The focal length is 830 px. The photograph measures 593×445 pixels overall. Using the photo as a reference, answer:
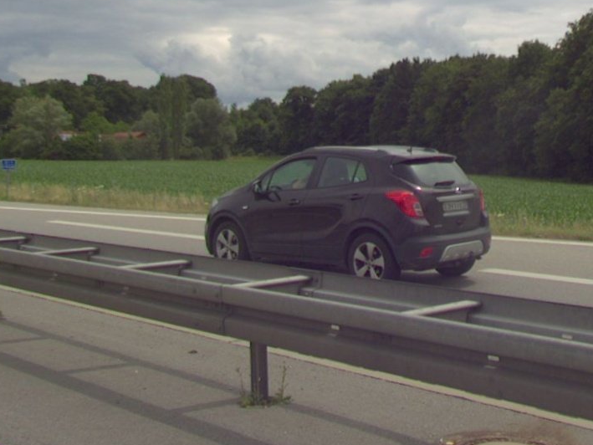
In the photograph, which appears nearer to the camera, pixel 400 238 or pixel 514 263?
pixel 514 263

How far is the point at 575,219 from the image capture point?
27.7ft

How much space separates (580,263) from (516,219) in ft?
2.58

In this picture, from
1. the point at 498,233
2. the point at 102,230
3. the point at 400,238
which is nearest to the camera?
the point at 498,233

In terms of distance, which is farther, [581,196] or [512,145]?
[512,145]

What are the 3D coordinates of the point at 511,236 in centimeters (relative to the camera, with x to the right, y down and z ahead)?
(216, 14, 818)

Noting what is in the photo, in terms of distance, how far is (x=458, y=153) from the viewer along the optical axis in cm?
900

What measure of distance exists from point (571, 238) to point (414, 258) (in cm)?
172

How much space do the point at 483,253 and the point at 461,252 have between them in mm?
257

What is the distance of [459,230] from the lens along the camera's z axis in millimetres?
8609

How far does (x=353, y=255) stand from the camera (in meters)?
9.77

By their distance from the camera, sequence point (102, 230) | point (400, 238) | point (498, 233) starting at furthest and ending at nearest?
1. point (102, 230)
2. point (400, 238)
3. point (498, 233)

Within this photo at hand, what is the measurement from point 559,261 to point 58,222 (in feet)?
47.9

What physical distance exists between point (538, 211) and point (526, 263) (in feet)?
1.70

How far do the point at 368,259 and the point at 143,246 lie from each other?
6.36 meters

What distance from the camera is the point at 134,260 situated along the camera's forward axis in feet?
42.3

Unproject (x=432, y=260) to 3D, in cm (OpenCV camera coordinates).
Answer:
(149, 40, 900)

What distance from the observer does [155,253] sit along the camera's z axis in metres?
13.8

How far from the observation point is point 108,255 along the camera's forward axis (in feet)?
45.8

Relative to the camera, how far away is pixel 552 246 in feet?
26.3

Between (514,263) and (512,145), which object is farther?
(512,145)

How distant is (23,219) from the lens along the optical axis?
21.2 metres

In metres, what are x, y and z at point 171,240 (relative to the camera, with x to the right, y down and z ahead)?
(-2.22, 0.29, 15.63)
